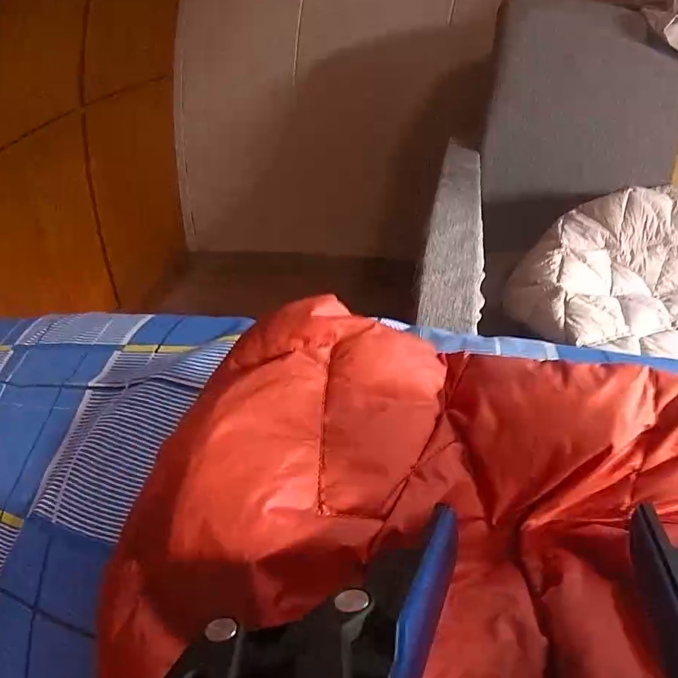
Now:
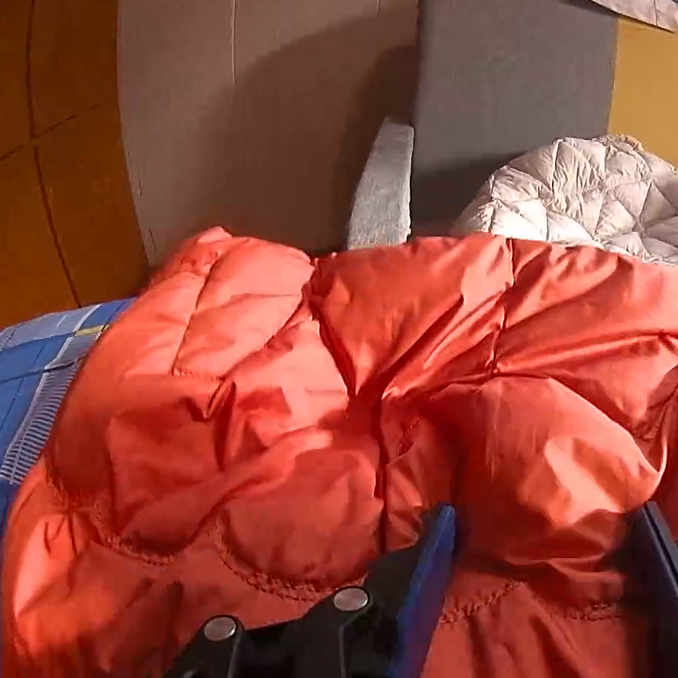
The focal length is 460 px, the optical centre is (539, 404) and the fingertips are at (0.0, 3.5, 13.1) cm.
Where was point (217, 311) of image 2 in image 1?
[352, 421]
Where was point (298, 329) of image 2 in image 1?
[442, 452]
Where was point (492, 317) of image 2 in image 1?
[630, 459]
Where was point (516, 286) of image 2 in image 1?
[655, 428]
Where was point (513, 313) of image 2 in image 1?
[650, 457]
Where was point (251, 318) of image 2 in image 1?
[393, 436]
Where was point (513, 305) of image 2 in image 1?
[651, 449]
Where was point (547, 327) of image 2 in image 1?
out of view
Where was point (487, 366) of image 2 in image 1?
[625, 509]
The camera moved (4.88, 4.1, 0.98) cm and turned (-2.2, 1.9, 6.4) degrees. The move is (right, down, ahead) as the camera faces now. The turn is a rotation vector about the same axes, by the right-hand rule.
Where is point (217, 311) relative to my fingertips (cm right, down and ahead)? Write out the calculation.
Match in image 1: (352, 421)
Lens distortion: too large to triangulate
Depth ~ 13.1 cm
Right of the camera ~ -11.4 cm
Down from the camera ~ -3.3 cm
From the fingertips = (right, down, depth) - fingertips = (-11.4, -3.3, 13.1) - (0.0, 3.5, 13.1) = (-11.4, -6.8, 0.0) cm
Would closing now pinch that exact spot? no
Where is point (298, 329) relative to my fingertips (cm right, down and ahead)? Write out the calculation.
Match in image 1: (442, 452)
Lens distortion: too large to triangulate
Depth ~ 14.4 cm
Right of the camera ~ -8.5 cm
Down from the camera ~ -2.6 cm
From the fingertips = (right, down, depth) - fingertips = (-8.5, -2.6, 14.4) - (0.0, 3.5, 13.1) = (-8.5, -6.1, 1.3) cm
Would closing now pinch that exact spot? no
